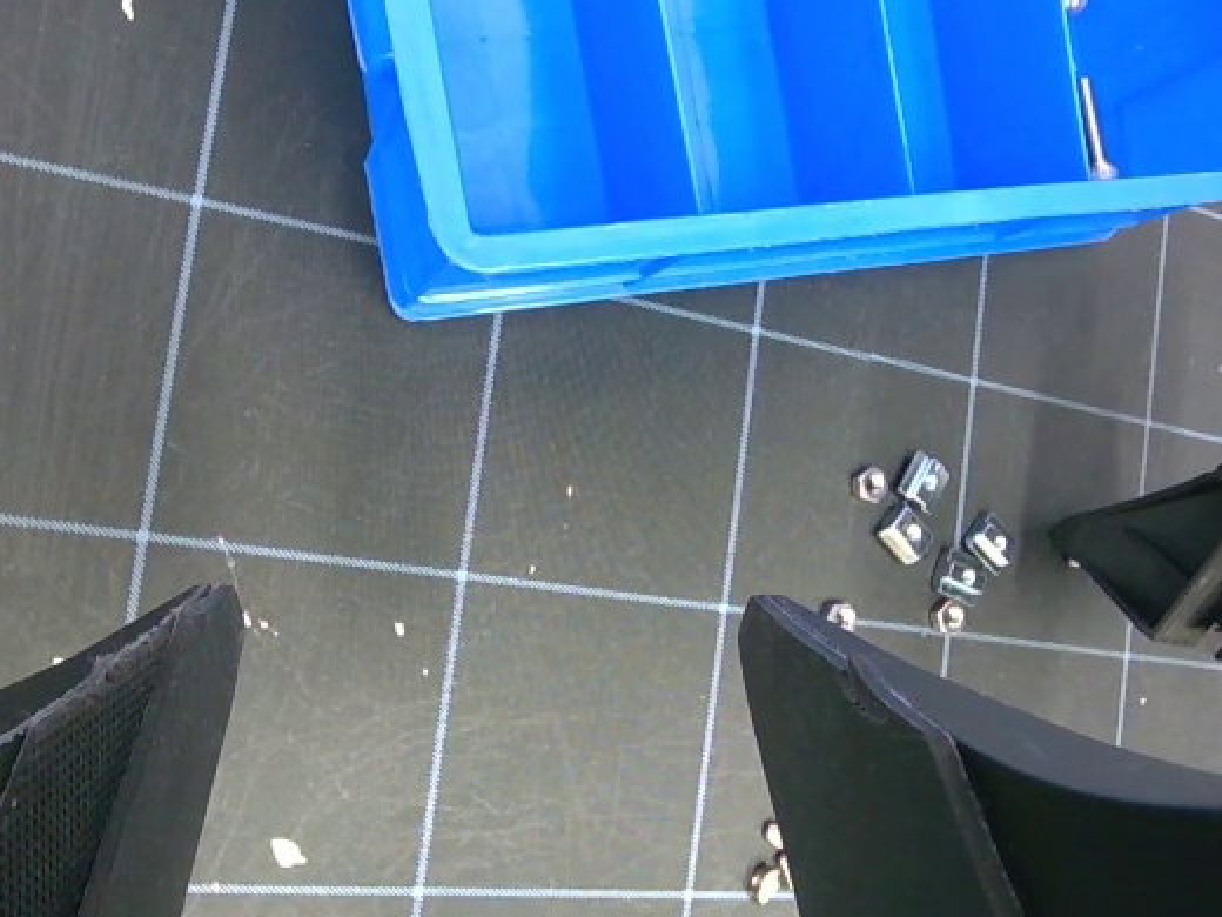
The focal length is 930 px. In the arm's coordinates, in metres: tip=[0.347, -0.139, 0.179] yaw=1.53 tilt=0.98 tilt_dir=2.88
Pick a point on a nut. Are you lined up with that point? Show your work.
Nut: pixel (870, 483)
Spot straight below the gripper: (334, 593)
Error right in the picture ≈ 0.214 m
Error up in the picture ≈ 0.043 m
Picture right, in the arm's axes = (cos(yaw), sin(yaw)) = (cos(1.53), sin(1.53)) = (0.041, 0.999)
Picture up, in the arm's axes = (-sin(yaw), cos(yaw)) = (-0.999, 0.041)
Move = error right · picture right + error up · picture up = 0.214 · (0.041, 0.999) + 0.043 · (-0.999, 0.041) = (-0.034, 0.216) m
New position = tip + move = (0.347, -0.139) + (-0.034, 0.216) = (0.313, 0.077) m
Distance to move = √((-0.034)² + 0.216²) = 0.219 m
Lined up (within 0.02 m)? 0.219 ≥ 0.02, so no
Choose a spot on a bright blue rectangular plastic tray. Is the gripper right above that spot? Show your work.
Bright blue rectangular plastic tray: pixel (614, 114)
Spot straight below the gripper: (334, 593)
Error right in the picture ≈ 0.089 m
Error up in the picture ≈ 0.165 m
Picture right, in the arm's axes = (cos(yaw), sin(yaw)) = (cos(1.53), sin(1.53)) = (0.041, 0.999)
Picture up, in the arm's axes = (-sin(yaw), cos(yaw)) = (-0.999, 0.041)
Move = error right · picture right + error up · picture up = 0.089 · (0.041, 0.999) + 0.165 · (-0.999, 0.041) = (-0.161, 0.096) m
New position = tip + move = (0.347, -0.139) + (-0.161, 0.096) = (0.186, -0.043) m
Distance to move = √((-0.161)² + 0.096²) = 0.187 m
Lined up (within 0.02 m)? 0.187 ≥ 0.02, so no
